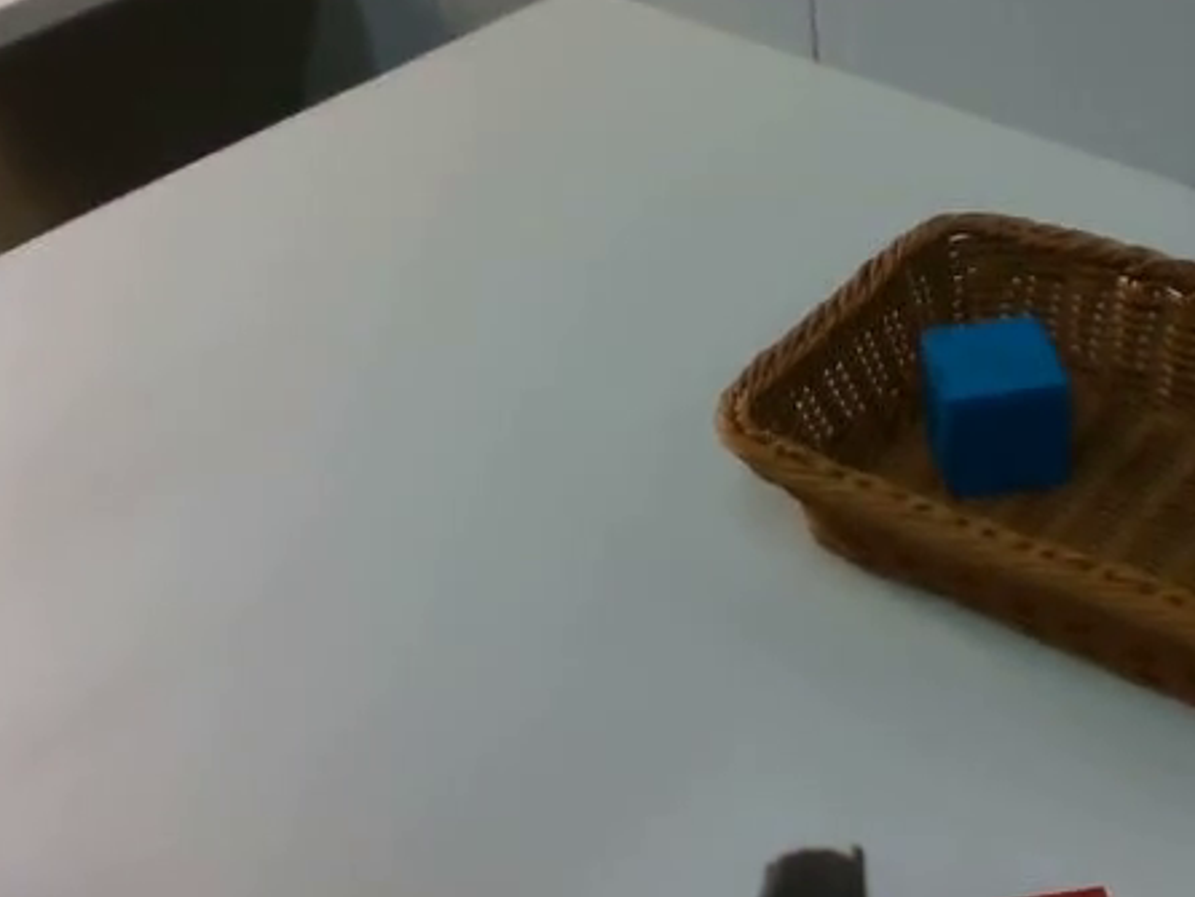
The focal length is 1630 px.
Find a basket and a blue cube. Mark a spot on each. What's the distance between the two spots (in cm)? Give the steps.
Basket: at (1185, 354), depth ≈ 68.4 cm
Blue cube: at (995, 378), depth ≈ 63.3 cm
Offset in the image plane ≈ 8.6 cm
Depth offset = 68.4 - 63.3 = 5.1 cm
Total distance = √(offset in the image plane² + depth offset²) = √(8.6² + 5.1²) = 10.0 cm
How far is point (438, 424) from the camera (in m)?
0.739
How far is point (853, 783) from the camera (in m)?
0.565
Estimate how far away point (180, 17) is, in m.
1.423
